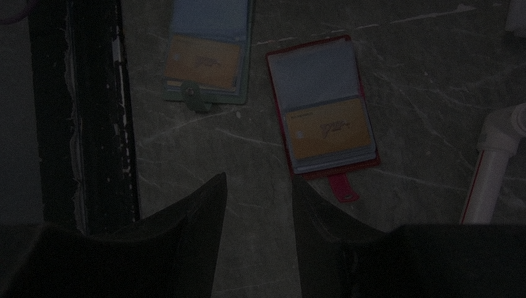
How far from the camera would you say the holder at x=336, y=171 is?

approx. 30.7 cm

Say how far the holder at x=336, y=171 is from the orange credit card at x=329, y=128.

approx. 4.9 cm

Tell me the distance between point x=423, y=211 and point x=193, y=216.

approx. 30.1 cm

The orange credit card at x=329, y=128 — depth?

approx. 30.1 cm

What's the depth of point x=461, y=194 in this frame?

approx. 30.3 cm

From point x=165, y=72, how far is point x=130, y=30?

approx. 8.1 cm

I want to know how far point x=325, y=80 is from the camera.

approx. 30.7 cm

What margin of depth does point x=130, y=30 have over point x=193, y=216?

approx. 25.8 cm

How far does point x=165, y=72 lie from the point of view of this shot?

approx. 32.7 cm

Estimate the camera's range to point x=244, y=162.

approx. 32.2 cm

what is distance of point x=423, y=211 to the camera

approx. 30.5 cm

